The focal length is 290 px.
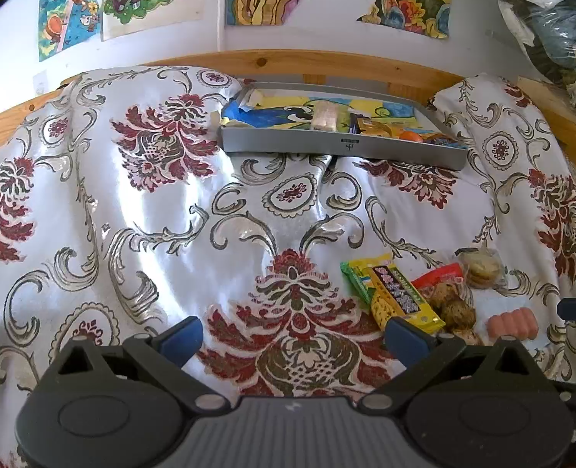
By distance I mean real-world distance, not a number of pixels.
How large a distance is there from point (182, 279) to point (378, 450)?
0.227 metres

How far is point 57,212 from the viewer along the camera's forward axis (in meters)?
0.242

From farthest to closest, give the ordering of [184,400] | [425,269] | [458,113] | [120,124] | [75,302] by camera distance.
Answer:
[458,113] → [120,124] → [425,269] → [75,302] → [184,400]

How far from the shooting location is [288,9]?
18.93 inches

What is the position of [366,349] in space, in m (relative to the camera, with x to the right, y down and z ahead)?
(0.059, 0.087, 0.196)

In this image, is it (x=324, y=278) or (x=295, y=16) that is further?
(x=295, y=16)

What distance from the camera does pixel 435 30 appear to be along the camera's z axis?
49.2cm

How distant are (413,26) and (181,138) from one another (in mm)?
586

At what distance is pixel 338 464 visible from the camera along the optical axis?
0.038 m

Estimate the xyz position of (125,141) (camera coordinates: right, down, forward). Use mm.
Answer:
(-201, -117, 300)

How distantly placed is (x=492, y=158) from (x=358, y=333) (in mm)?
370

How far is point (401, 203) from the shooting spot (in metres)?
0.323

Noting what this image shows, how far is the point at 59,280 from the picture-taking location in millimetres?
202

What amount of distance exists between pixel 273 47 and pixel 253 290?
542 millimetres

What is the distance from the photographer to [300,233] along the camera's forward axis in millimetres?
278

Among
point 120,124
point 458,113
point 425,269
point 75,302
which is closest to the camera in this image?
point 75,302

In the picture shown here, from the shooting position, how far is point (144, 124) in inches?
13.18

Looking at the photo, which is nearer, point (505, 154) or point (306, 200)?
point (306, 200)

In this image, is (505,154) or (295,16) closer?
(505,154)

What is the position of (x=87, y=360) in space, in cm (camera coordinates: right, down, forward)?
(-6.3, 3.8, 6.7)

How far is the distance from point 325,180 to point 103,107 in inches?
13.00

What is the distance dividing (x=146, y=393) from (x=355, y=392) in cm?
14.6

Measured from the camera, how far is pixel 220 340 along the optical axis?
20.3 centimetres
